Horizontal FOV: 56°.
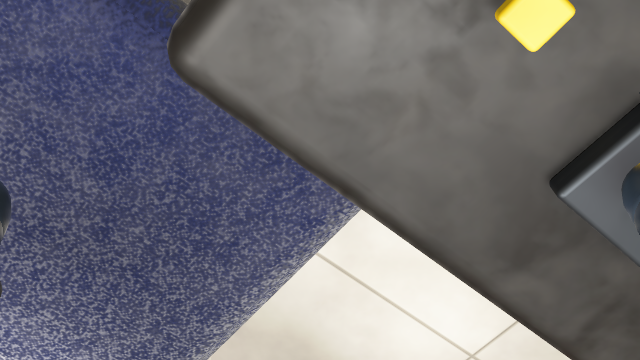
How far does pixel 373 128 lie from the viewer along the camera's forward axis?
0.316m

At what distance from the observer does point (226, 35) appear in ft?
0.951

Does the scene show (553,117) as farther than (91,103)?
No

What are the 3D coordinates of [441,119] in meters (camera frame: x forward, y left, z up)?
(0.315, -0.063, 0.032)

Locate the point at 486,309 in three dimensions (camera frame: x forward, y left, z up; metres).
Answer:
(1.392, -0.384, -0.299)

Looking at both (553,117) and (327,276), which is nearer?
(553,117)

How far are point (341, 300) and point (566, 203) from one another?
3.539 ft

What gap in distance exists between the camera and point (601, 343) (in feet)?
1.309

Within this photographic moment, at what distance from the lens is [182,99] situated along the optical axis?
52.9cm

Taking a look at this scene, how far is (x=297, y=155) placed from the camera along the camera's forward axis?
32.7 centimetres

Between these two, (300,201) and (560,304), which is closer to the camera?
(560,304)

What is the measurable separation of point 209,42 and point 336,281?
1.091m

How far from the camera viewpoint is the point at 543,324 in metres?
0.391

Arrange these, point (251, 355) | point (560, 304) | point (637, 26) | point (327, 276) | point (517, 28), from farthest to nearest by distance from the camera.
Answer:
point (251, 355) > point (327, 276) > point (560, 304) > point (637, 26) > point (517, 28)

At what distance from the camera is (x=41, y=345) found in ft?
2.198

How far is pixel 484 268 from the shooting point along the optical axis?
36.5 cm

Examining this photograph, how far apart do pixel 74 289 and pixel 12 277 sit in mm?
62

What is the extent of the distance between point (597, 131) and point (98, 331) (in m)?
0.553

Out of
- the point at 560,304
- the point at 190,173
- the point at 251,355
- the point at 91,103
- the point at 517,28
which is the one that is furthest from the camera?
the point at 251,355

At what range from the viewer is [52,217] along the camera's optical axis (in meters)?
0.587

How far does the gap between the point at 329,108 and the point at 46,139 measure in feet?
1.130

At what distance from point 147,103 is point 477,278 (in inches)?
12.66

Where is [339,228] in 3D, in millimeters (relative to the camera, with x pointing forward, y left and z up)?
(624, -20, -50)
